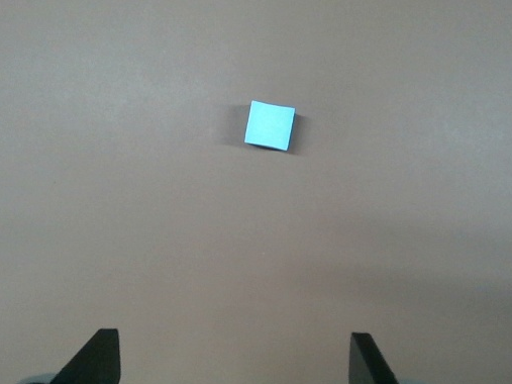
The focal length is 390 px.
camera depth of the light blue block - 55.0 cm
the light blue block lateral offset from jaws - 2.3 cm to the right
